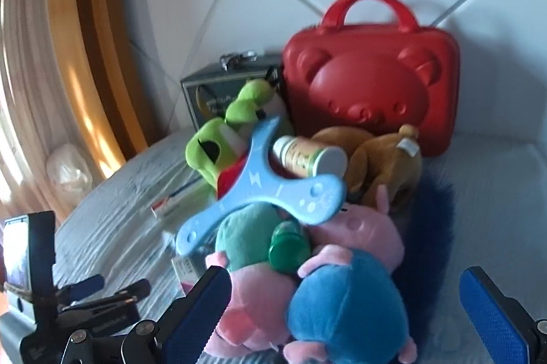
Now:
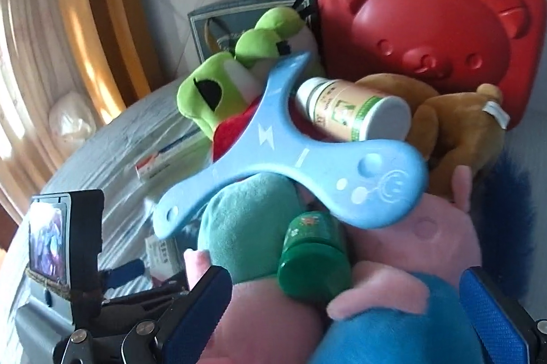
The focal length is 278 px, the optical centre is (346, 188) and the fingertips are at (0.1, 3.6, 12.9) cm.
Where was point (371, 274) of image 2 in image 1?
[321, 249]
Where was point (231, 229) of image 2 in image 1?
[239, 236]
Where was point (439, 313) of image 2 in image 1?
[360, 265]
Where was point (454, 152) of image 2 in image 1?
[379, 177]
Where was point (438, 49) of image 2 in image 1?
[372, 103]
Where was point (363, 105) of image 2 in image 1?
[313, 155]
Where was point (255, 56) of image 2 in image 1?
[240, 121]
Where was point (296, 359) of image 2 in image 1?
[283, 308]
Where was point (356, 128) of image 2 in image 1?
[310, 169]
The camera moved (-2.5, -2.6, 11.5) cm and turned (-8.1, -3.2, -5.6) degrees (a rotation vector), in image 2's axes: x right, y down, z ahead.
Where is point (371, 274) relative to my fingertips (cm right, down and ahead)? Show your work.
Same point in image 1: (321, 249)
Lens distortion: small
With the camera's turn undone = (321, 249) rotated by (8.1, 3.2, 5.6) degrees = (333, 207)
Shift in y = 207 − 274 = -67 px
Pixels from centre = 207 − 188 = 19 px
Depth = (focal length × move down − pixels from centre × move ahead) / shift = (278 × (-2.6) − 19 × 11.5) / (-67) = (-722.8 − 218.5) / (-67) = -941.3 / (-67) = 14.0 cm
Right of the camera ≈ 1.3 cm
Down from the camera ≈ 4.5 cm
Offset = (right, down, depth) − fingertips = (1.3, 4.5, 14.0) − (0.1, 3.6, 12.9) = (1.2, 0.9, 1.1) cm
Between the fingers? maybe
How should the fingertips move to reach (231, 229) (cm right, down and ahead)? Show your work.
Same point in image 1: (239, 236)
Lens distortion: small
With the camera's turn undone = (239, 236) rotated by (8.1, 3.2, 5.6) degrees = (255, 186)
Shift in y = 186 − 229 = -43 px
Pixels from centre = 186 − 188 = -2 px
Depth = (focal length × move down − pixels from centre × move ahead) / shift = (278 × (-2.6) − (-2) × 11.5) / (-43) = (-722.8 − (-23)) / (-43) = -699.8 / (-43) = 16.3 cm
Right of the camera ≈ -7.2 cm
Down from the camera ≈ 2.6 cm
Offset = (right, down, depth) − fingertips = (-7.2, 2.6, 16.3) − (0.1, 3.6, 12.9) = (-7.3, -1.0, 3.4) cm
Between the fingers? no
